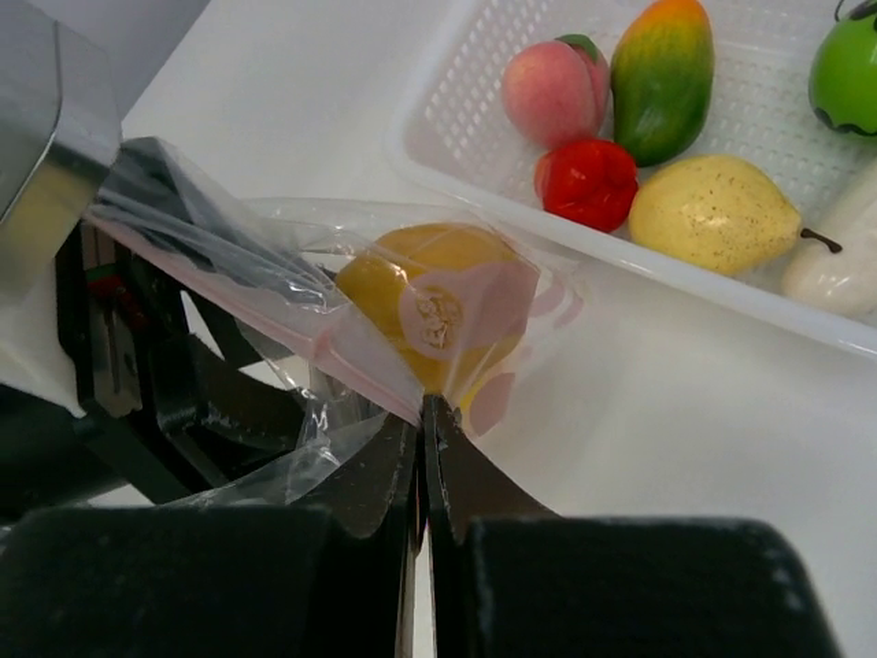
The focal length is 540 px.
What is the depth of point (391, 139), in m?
0.332
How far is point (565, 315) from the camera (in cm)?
37.4
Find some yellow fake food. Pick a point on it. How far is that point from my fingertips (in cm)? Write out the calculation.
Where the fingertips would meet: at (425, 406), depth ~ 14.9 cm
Yellow fake food: at (710, 211), depth ~ 28.8 cm
Forward = object depth - fingertip depth = 28.8 - 14.9 = 13.9 cm
Right of the fingertips ~ 15.1 cm
Down from the fingertips ~ -8.6 cm
Total distance = sqrt(forward**2 + right**2 + down**2) = sqrt(13.9**2 + 15.1**2 + (-8.6)**2) = 22.3 cm
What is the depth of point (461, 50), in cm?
35.3
